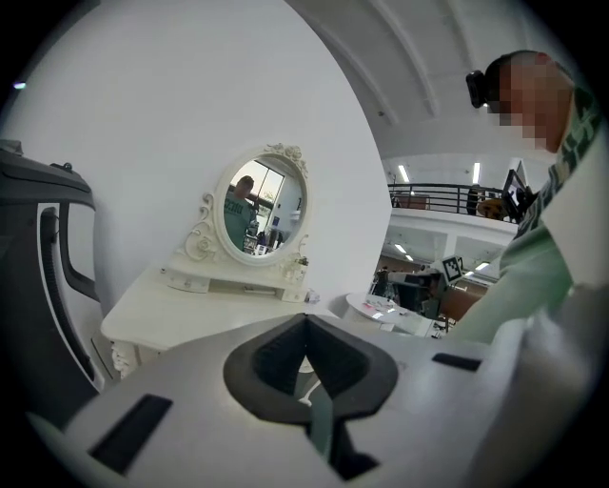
(1) does pixel [205, 223] exceed 4 feet in distance from the camera
Solution: No
(2) How much distance separates the camera from the tabletop @ [189, 306] in feet? Tell me briefly. Not visible? Then just say N/A.
Solution: Its depth is about 1.3 feet.
